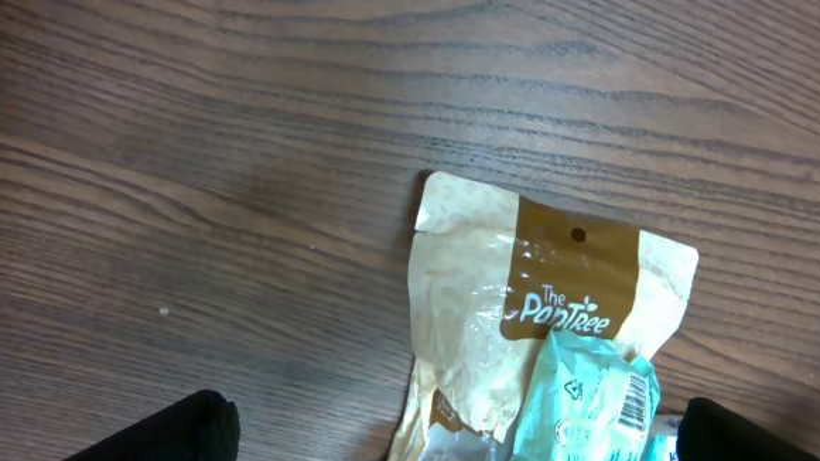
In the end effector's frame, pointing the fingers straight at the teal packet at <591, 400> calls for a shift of 6.1 cm right and 7.3 cm down.
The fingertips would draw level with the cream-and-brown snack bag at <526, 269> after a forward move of 10.7 cm.
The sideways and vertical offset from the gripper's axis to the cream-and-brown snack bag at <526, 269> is 3.2 cm right and 2.1 cm down.
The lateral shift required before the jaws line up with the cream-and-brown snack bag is 3.2 cm right.
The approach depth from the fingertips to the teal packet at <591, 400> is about 8.2 cm.
